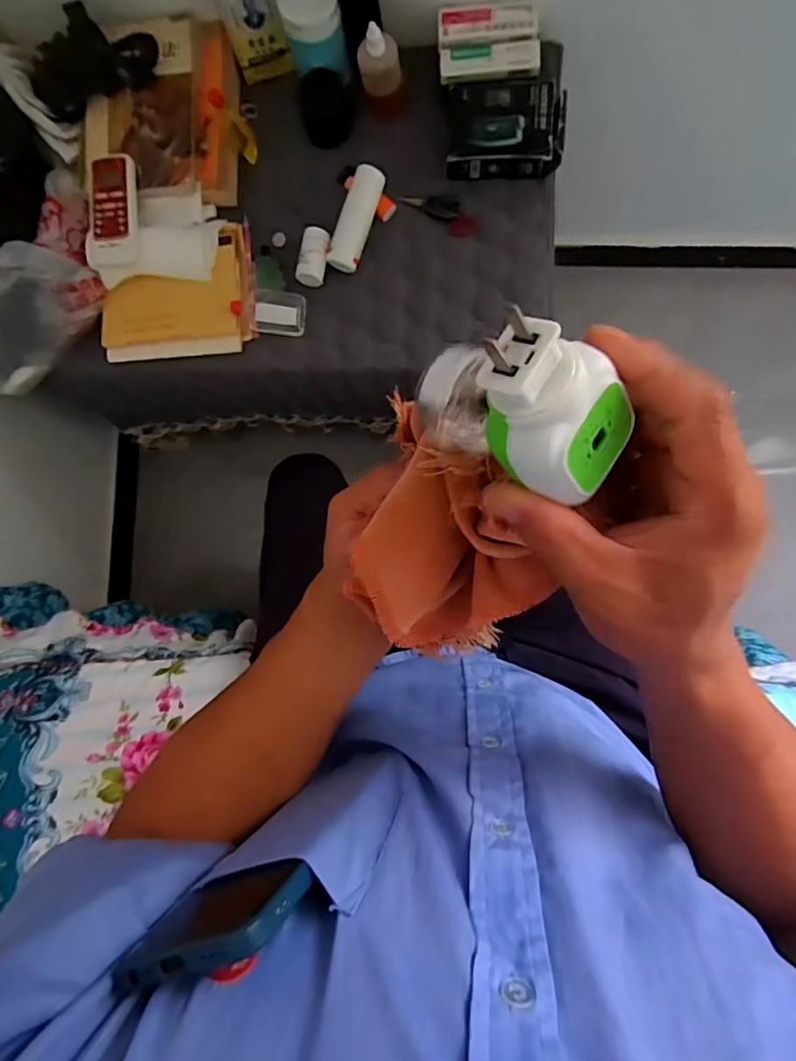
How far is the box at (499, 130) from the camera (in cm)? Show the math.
Edges: (448, 126), (566, 126)
Real size ≈ 13.9 cm
Size in the image = 566 − 448 = 118 px
Focal length ≈ 520 px
Depth = focal length × real size ÷ size in the image = 520 × 13.9 ÷ 118 = 61.3 cm
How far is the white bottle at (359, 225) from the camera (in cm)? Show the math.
Edges: (373, 166), (339, 271)
Real size ≈ 13.4 cm
Size in the image = √((373 − 339)² + (271 − 166)²) = 110 px
Depth = focal length × real size ÷ size in the image = 520 × 13.4 ÷ 110 = 63.3 cm
